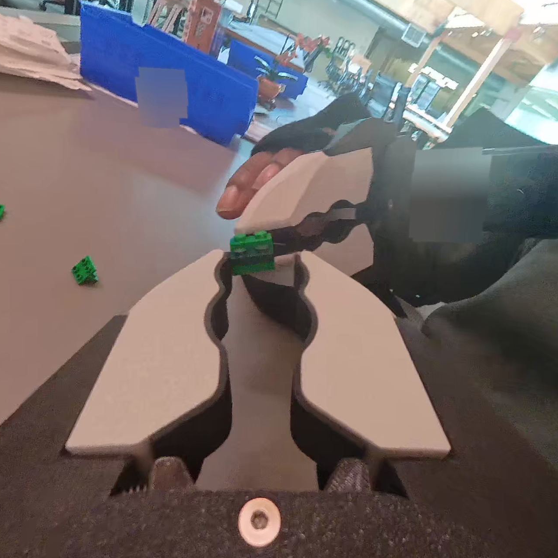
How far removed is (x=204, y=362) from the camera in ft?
0.258

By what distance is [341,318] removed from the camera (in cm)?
9.4

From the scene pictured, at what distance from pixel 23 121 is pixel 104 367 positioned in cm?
42.7

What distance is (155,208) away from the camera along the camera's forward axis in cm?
35.3

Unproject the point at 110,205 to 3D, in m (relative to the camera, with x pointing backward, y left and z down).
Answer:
(-0.324, 0.160, -0.070)

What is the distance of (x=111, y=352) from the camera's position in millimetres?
80

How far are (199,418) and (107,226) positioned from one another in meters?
0.277

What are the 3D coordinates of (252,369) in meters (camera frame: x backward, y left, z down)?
(-0.248, 0.020, 0.065)

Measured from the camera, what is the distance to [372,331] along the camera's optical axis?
0.091 m

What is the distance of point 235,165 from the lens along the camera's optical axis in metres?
0.553

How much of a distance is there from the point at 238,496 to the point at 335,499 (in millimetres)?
14

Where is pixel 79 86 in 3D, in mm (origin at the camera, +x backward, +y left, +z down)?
(-489, 286, -275)

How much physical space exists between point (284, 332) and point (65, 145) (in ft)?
1.031

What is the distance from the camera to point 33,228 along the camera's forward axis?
0.258 meters

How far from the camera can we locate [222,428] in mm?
75

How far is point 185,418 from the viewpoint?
6.6 centimetres

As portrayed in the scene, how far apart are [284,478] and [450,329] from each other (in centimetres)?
18.8

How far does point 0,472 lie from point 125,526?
1.04 inches
